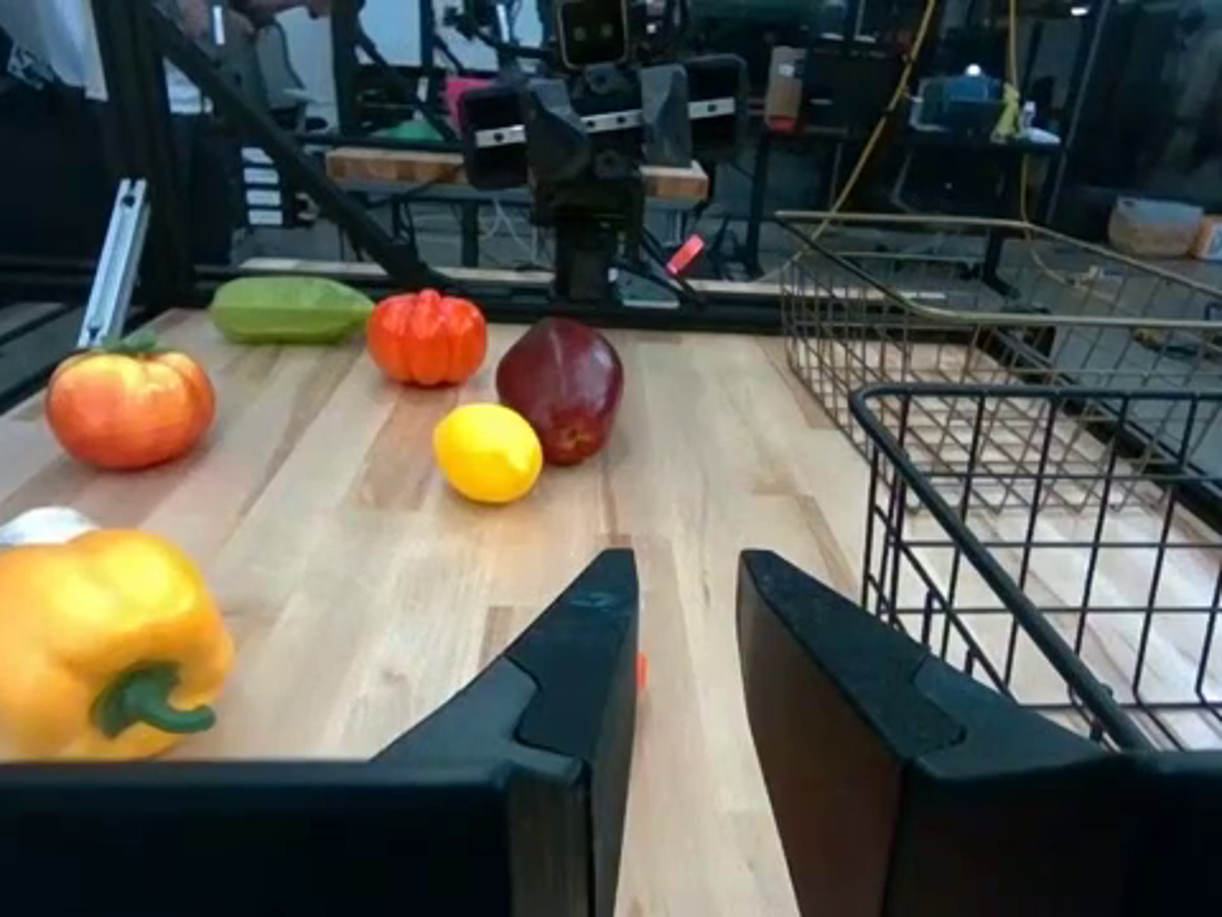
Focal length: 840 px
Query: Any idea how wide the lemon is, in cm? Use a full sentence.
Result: The lemon measures 5.5 cm across.
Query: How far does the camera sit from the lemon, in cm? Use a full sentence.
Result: Measured from the camera, the lemon is 42.6 cm away.
